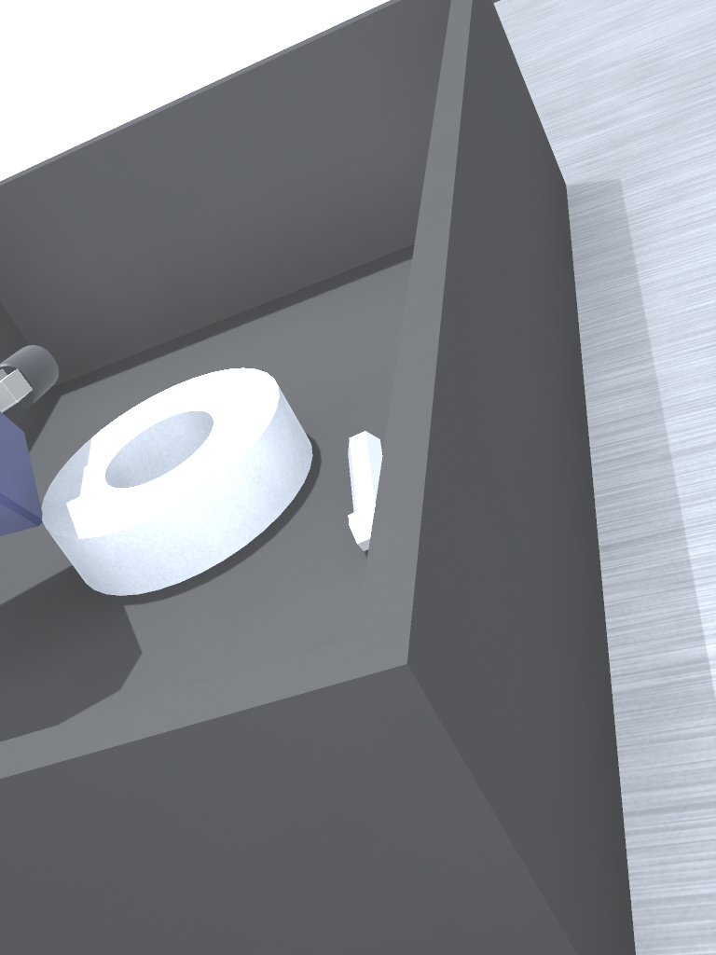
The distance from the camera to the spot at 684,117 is forty-one centimetres.
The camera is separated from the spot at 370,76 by thirty-nine centimetres.
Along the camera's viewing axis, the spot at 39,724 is twenty-nine centimetres out.
